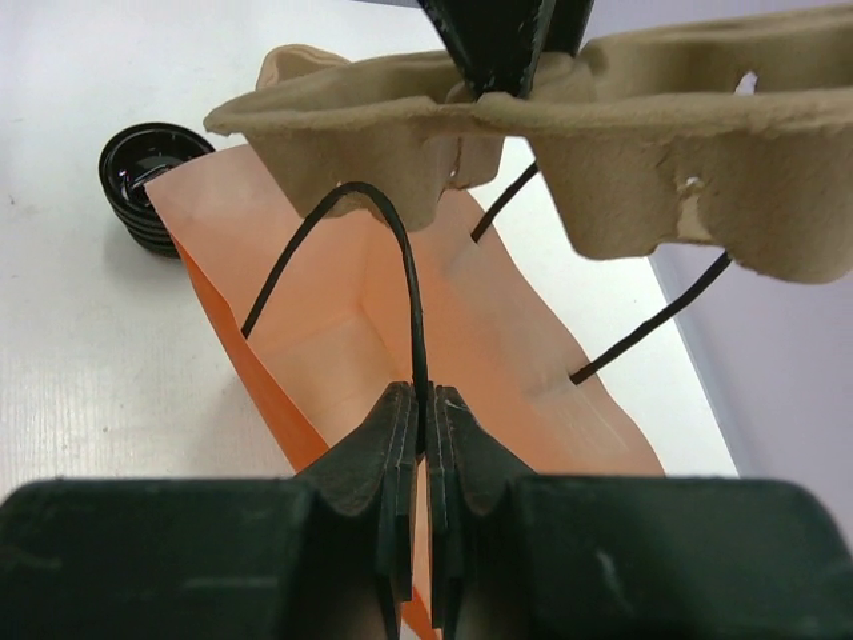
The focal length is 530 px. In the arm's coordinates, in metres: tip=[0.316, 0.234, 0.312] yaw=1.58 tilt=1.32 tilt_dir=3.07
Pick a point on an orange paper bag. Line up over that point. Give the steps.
Orange paper bag: pixel (327, 346)
Going straight down, the gripper lands at: (291, 499)
Error right in the image ~ 0.017 m
Error up in the image ~ 0.129 m
Image right, in the arm's axes = (cos(yaw), sin(yaw)) = (cos(1.58), sin(1.58)) = (-0.009, 1.000)
Image up, in the arm's axes = (-sin(yaw), cos(yaw)) = (-1.000, -0.009)
Move = error right * image right + error up * image up = 0.017 * (-0.009, 1.000) + 0.129 * (-1.000, -0.009) = (-0.129, 0.016) m
Goal = tip + move = (0.316, 0.234) + (-0.129, 0.016) = (0.187, 0.250) m
Length of the move = sqrt((-0.129)**2 + 0.016**2) = 0.130 m
Lined up before moving (within 0.02 m)? 0.130 >= 0.02, so no
